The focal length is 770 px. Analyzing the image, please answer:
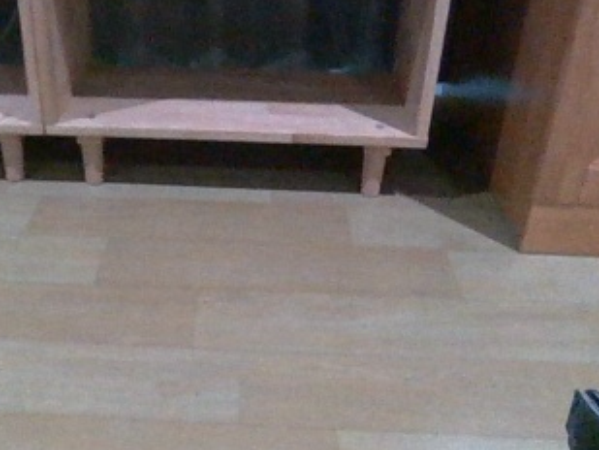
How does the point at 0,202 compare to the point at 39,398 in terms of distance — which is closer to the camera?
the point at 39,398

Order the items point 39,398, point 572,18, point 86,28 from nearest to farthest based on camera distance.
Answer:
point 39,398 → point 572,18 → point 86,28

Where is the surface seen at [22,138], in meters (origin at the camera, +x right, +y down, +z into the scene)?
(-0.498, -0.156, 1.339)

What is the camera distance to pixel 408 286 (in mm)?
1055

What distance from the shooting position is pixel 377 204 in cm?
124.6

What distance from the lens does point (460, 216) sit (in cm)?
123.2

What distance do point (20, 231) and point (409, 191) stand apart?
621mm

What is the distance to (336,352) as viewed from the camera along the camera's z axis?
0.927m

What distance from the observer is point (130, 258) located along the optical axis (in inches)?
41.86

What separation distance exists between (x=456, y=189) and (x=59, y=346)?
2.331 feet

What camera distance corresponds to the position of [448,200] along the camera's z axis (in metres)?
1.273

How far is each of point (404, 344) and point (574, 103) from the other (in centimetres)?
39.6

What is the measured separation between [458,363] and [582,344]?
163 mm

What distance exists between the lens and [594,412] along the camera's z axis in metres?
0.102

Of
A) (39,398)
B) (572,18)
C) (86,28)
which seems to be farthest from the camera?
(86,28)

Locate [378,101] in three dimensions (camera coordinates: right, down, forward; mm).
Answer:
(131, -210, 1360)

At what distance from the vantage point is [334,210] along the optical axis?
1.219m

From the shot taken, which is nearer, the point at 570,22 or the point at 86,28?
the point at 570,22

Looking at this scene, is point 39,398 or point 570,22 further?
point 570,22

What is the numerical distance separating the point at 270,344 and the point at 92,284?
25.8 centimetres

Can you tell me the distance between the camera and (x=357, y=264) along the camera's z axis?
1.092 m

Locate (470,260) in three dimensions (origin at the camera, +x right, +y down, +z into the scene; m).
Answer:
(0.234, 0.051, 1.122)

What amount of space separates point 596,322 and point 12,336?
72.4 centimetres
